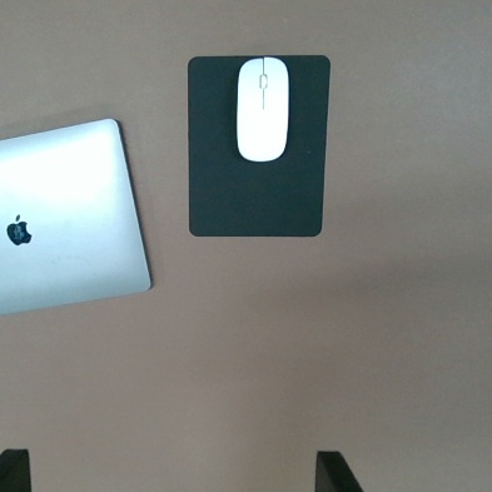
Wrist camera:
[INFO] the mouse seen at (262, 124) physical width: 5.7 centimeters.
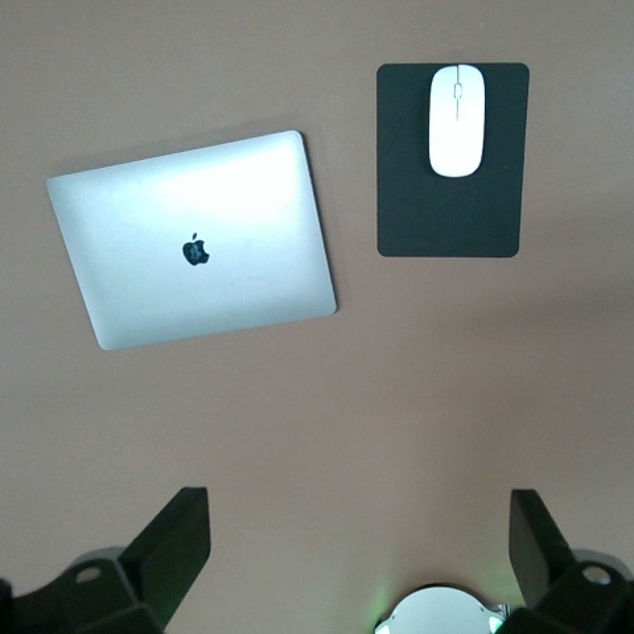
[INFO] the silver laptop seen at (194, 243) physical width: 21.2 centimeters.
